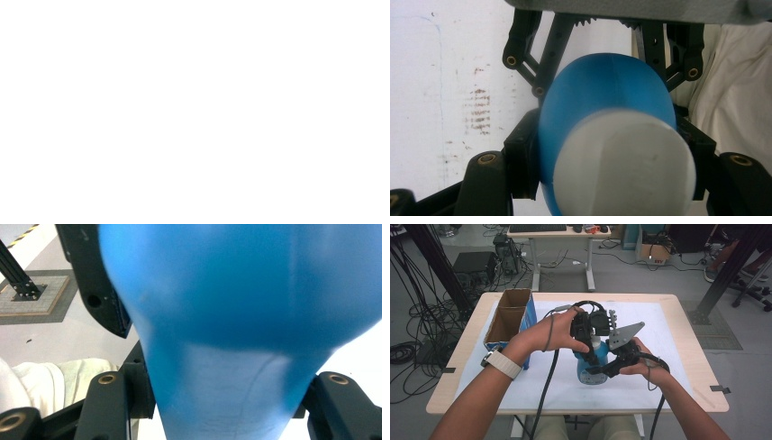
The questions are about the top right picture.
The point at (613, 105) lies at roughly 6 cm from the camera.
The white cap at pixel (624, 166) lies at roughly 5 cm from the camera.
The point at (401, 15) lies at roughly 31 cm from the camera.
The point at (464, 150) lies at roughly 31 cm from the camera.
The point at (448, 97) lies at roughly 31 cm from the camera.
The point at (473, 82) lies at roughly 31 cm from the camera.
